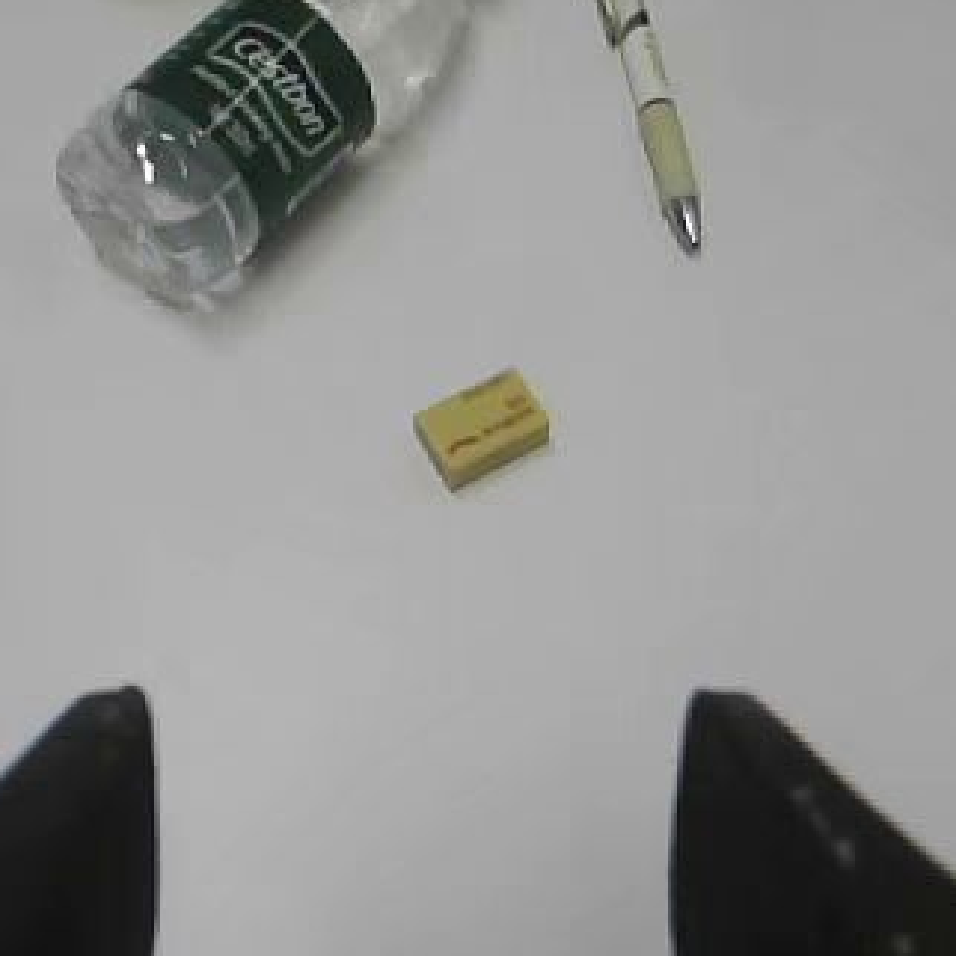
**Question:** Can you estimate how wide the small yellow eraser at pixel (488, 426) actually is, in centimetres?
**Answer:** About 2.2 cm across.

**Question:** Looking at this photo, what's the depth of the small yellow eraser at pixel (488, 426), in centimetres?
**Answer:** 39.2 cm.

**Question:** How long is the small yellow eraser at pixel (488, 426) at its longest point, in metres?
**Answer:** That's around 0.033 m.

